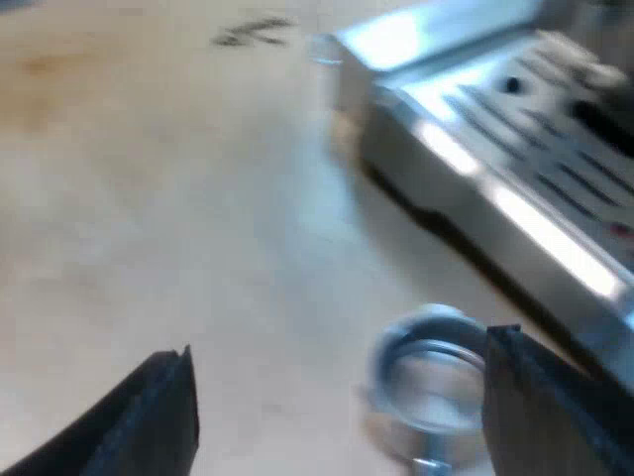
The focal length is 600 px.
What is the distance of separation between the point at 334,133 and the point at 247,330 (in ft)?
0.53

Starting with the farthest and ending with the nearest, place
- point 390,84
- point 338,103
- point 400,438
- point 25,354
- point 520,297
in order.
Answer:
point 338,103
point 390,84
point 520,297
point 25,354
point 400,438

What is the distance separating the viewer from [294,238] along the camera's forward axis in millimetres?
348

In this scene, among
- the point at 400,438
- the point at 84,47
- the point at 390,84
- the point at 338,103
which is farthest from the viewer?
the point at 84,47

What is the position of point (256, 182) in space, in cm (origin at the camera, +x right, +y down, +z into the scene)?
(-4.4, -4.1, 37.6)

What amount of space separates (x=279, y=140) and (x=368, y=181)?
2.70 inches

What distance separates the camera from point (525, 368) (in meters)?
0.10

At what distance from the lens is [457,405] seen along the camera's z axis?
285 millimetres

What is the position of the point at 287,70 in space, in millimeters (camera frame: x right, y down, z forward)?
(-29, -133, 452)

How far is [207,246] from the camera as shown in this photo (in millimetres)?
343

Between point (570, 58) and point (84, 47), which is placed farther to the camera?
point (84, 47)

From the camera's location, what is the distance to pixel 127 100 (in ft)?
1.39

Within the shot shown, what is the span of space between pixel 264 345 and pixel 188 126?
0.589ft

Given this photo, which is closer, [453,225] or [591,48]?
[453,225]

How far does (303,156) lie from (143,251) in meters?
0.12

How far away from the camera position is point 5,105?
41.8 centimetres

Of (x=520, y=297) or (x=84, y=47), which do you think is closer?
(x=520, y=297)

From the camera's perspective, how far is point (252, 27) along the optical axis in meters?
0.49

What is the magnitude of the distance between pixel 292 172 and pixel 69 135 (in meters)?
0.15

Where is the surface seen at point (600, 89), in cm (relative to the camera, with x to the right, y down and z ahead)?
(15.8, -9.2, 35.1)

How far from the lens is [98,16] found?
0.49 metres

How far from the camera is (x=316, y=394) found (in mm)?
287

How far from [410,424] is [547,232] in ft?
0.38
